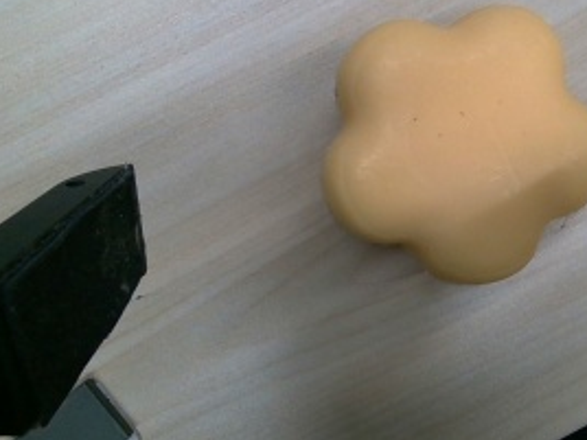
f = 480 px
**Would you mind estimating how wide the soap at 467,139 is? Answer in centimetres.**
6.0 centimetres

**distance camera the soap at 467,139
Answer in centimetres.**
9.8 centimetres

